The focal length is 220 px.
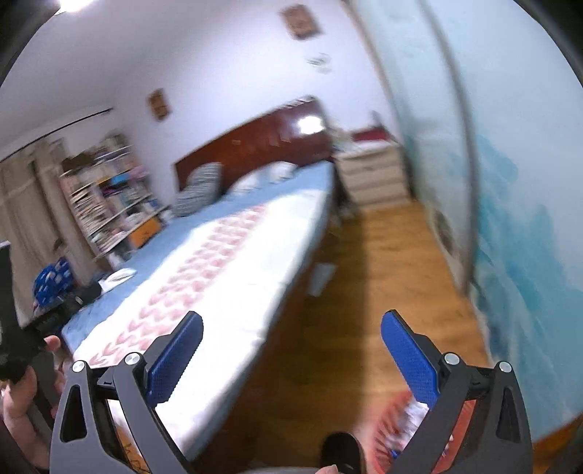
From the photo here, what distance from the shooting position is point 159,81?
6.108 feet

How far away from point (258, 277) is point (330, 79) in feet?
6.41

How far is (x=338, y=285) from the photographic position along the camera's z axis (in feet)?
3.99

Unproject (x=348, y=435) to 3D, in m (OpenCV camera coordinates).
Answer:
(0.177, 0.575, 0.511)

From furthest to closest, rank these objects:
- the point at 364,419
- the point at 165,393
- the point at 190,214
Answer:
the point at 190,214
the point at 364,419
the point at 165,393

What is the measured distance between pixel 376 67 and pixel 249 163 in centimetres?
155.9

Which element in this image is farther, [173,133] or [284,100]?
[173,133]

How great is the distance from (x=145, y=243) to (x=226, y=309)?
2454mm

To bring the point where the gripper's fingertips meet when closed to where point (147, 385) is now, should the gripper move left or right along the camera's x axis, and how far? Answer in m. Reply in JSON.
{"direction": "left", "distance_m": 0.055}

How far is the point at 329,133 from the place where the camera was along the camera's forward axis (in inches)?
69.91

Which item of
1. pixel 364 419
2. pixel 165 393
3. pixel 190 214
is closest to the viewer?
pixel 165 393

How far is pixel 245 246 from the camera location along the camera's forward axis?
2.777 ft

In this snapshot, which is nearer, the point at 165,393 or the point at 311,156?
the point at 165,393

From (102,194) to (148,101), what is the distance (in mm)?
1370

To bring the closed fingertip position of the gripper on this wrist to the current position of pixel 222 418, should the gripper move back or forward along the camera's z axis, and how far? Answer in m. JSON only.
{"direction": "forward", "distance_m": 0.154}

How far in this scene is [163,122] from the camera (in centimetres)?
218.5

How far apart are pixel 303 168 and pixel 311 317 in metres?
1.31

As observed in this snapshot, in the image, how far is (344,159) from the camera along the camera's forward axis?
1.63 metres

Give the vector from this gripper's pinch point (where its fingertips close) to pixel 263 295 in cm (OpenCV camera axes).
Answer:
(-6.9, 7.2, 40.8)

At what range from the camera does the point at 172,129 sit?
2222 millimetres

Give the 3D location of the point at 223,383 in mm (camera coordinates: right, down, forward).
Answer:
(-116, 224, 323)

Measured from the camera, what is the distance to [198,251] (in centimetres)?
103.1

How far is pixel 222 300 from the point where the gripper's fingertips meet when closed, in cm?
49.0

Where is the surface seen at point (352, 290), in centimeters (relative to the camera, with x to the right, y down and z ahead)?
(32.0, 20.7, 114.2)

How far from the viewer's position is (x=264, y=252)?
735 mm

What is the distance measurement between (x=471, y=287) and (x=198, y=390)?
102.3 centimetres

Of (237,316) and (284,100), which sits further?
(284,100)
